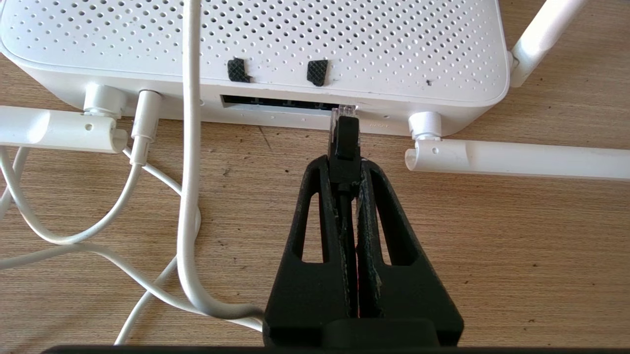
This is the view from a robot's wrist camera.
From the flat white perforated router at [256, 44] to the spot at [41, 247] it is 128 mm.
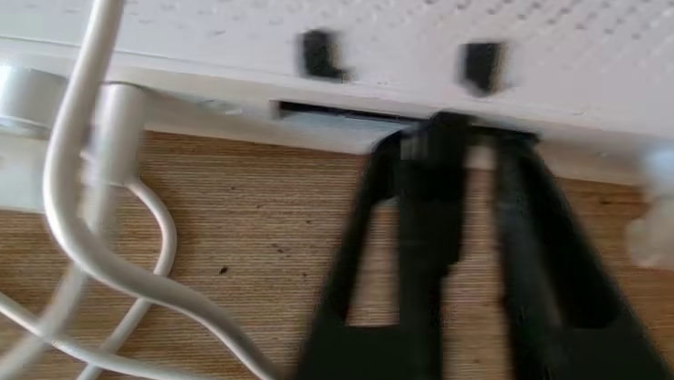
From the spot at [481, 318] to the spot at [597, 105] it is 63 mm.
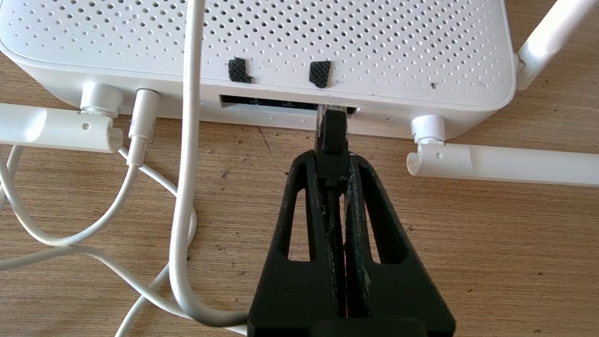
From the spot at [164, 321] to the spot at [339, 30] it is 143 mm.
